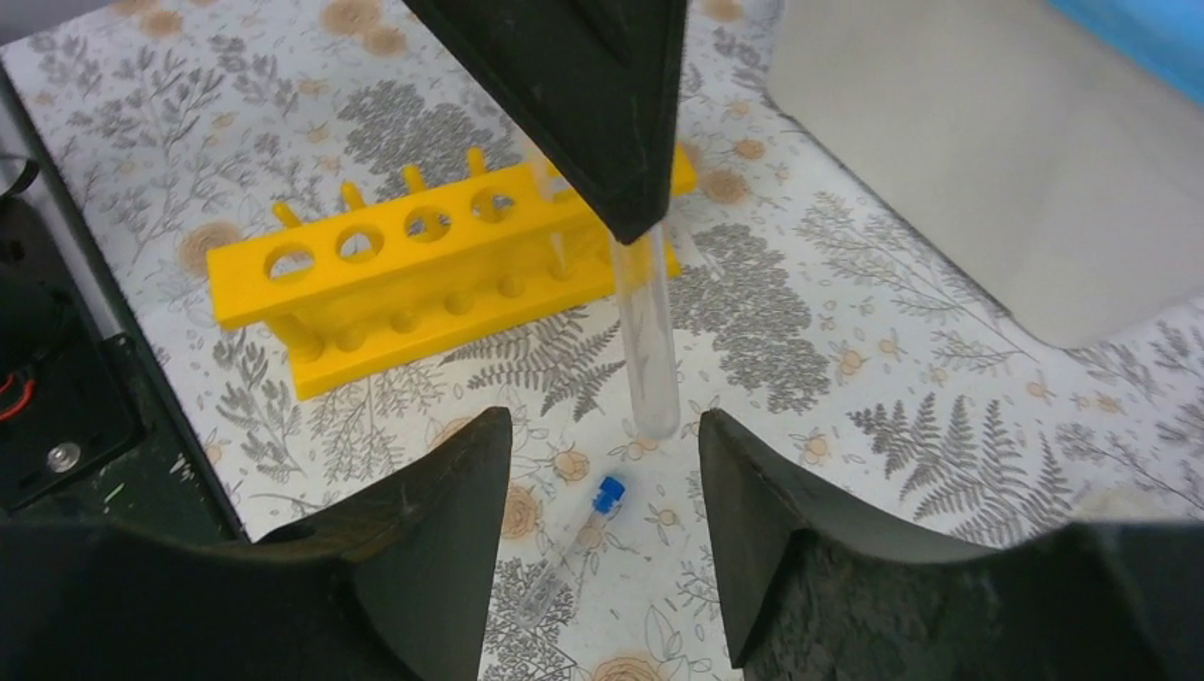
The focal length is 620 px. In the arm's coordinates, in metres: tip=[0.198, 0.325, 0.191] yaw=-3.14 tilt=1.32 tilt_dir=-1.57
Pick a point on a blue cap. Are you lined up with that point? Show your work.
Blue cap: at (612, 490)
Going straight down, the gripper lands at: (603, 537)
Gap right in the picture ≈ 0.005 m
Gap up in the picture ≈ 0.022 m
Picture right, in the arm's axes = (cos(yaw), sin(yaw)) = (cos(-3.14), sin(-3.14)) = (-1.000, -0.002)
Picture up, in the arm's axes = (-sin(yaw), cos(yaw)) = (0.002, -1.000)
Move = gap right * picture right + gap up * picture up = 0.005 * (-1.000, -0.002) + 0.022 * (0.002, -1.000) = (-0.005, -0.022) m
Goal = tip + move = (0.198, 0.325) + (-0.005, -0.022) = (0.193, 0.303) m
Distance to move = sqrt((-0.005)^2 + (-0.022)^2) = 0.023 m
Lined up (within 0.02 m)? 0.023 >= 0.02, so no
